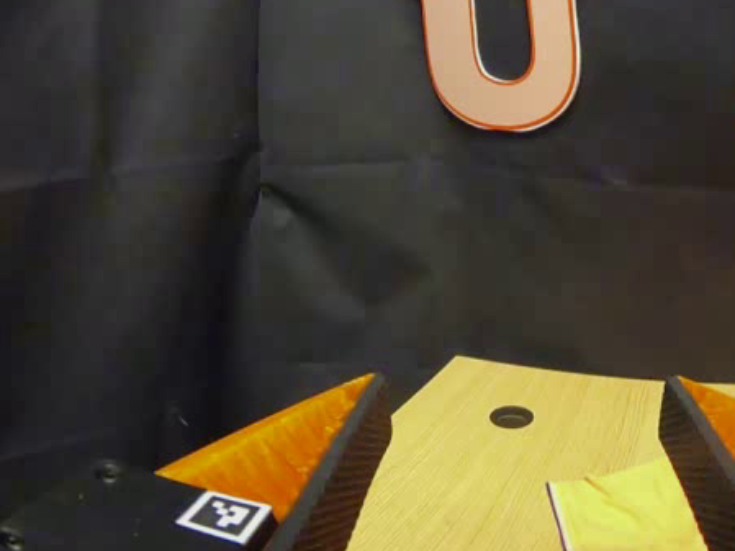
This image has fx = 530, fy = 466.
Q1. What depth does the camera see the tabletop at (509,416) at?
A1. 67.4 centimeters

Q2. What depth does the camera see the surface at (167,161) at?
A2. 88.9 centimeters

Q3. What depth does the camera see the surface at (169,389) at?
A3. 96.4 centimeters

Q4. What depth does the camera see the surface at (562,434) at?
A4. 61.1 centimeters

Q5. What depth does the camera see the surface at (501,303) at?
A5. 85.6 centimeters

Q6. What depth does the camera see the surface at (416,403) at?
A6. 73.4 centimeters

